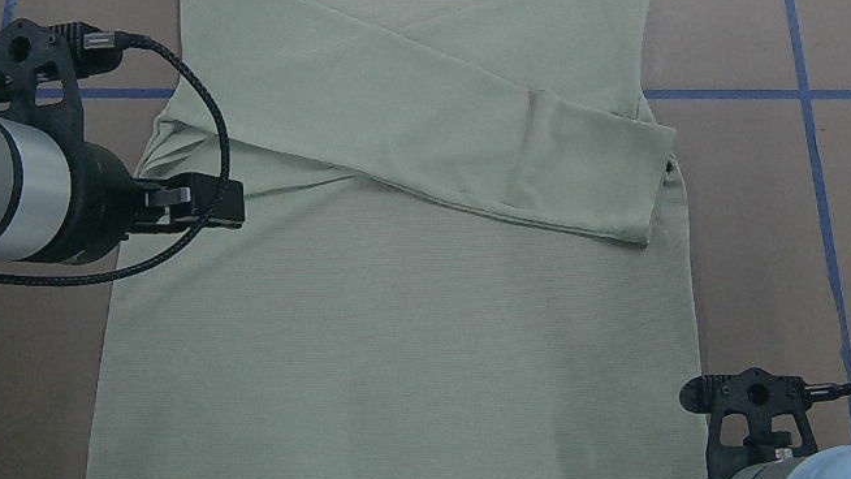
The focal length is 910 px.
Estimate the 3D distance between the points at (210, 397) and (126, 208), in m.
0.30
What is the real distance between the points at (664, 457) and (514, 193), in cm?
26.7
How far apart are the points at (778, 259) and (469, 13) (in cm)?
38.4
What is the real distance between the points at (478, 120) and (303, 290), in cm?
23.4
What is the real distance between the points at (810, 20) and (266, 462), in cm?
68.7
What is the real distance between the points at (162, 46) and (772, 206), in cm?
61.4
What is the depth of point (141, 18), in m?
0.93
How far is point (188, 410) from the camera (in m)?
0.79
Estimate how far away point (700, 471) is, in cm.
76.6
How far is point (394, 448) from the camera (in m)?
0.78
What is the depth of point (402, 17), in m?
0.93
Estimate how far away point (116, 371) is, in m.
0.79
